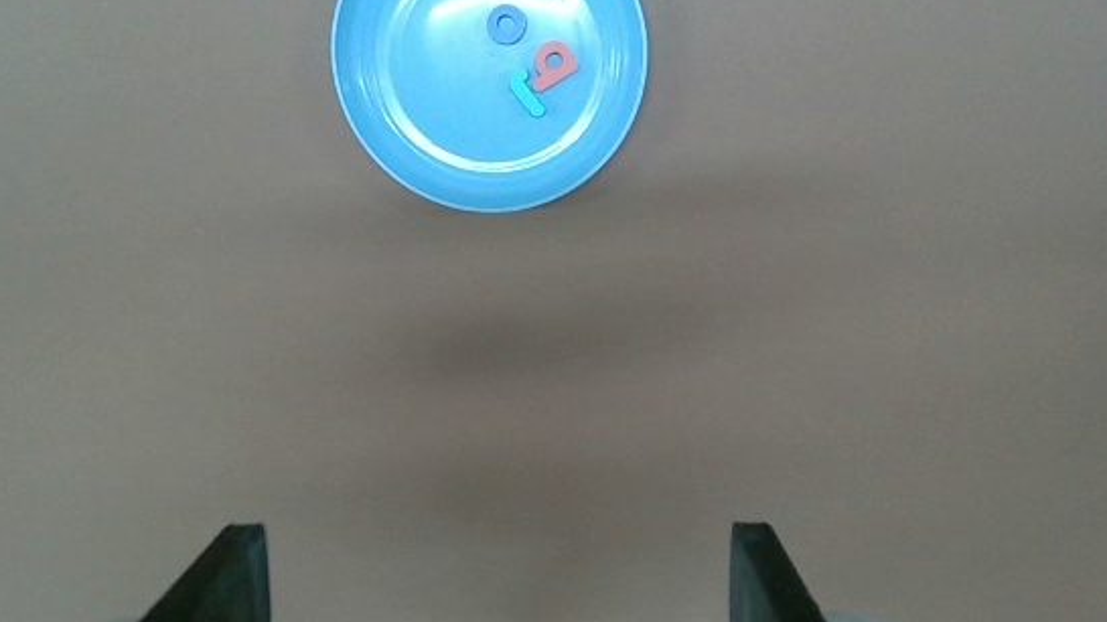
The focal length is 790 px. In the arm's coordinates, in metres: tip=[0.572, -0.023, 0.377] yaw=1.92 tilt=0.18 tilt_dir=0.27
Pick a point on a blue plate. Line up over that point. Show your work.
Blue plate: pixel (436, 94)
Where the gripper would land: (543, 188)
Gap right in the image ≈ -0.069 m
Gap up in the image ≈ 0.061 m
Image right, in the arm's axes = (cos(yaw), sin(yaw)) = (cos(1.92), sin(1.92)) = (-0.342, 0.940)
Image up, in the arm's axes = (-sin(yaw), cos(yaw)) = (-0.940, -0.342)
Move = gap right × image right + gap up × image up = -0.069 × (-0.342, 0.940) + 0.061 × (-0.940, -0.342) = (-0.034, -0.086) m
Target = tip + move = (0.572, -0.023) + (-0.034, -0.086) = (0.538, -0.109) m
Length of the move = √((-0.034)² + (-0.086)²) = 0.092 m
Lined up to begin with (within 0.02 m)? 0.092 ≥ 0.02, so no
